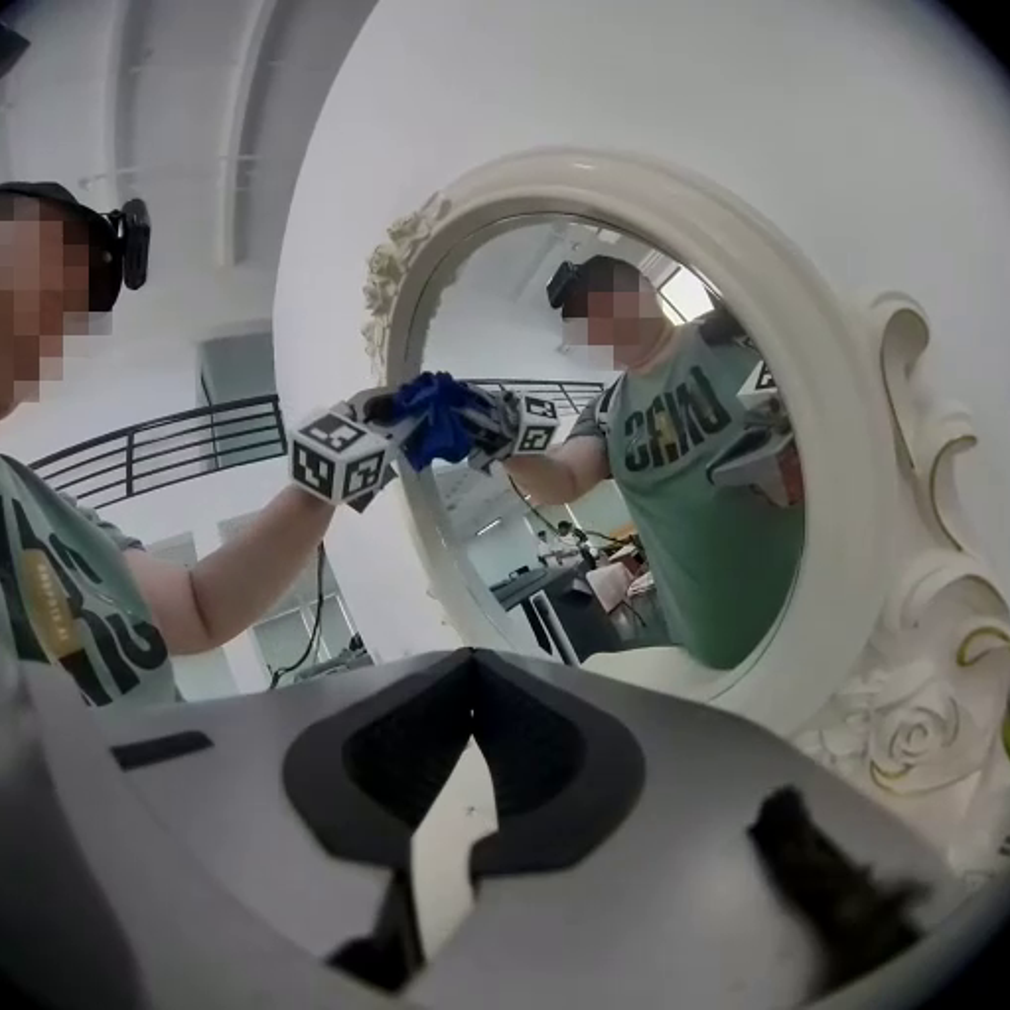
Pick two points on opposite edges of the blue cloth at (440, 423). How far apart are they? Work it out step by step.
True span ≈ 12.8 cm
Endpoints: (424, 373), (454, 463)
Span in pixels = sqrt((454 - 424)^2 + (463 - 373)^2) = 95 px
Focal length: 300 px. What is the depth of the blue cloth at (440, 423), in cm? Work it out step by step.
Distance = focal length * true span / span in pixels = 300 * 12.8 / 95 = 40.4 cm
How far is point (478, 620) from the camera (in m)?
0.430
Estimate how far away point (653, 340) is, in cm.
50.7
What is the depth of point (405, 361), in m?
0.407
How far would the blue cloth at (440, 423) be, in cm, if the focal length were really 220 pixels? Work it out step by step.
Distance = focal length * true span / span in pixels = 220 * 12.8 / 95 = 29.6 cm
